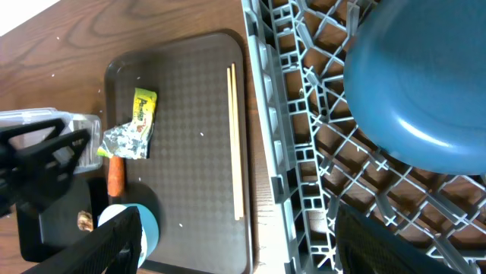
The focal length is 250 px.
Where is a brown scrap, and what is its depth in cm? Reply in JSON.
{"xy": [84, 221], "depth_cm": 51.3}
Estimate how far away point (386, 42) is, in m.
0.214
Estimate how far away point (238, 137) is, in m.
0.388
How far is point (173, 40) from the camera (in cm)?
43.8
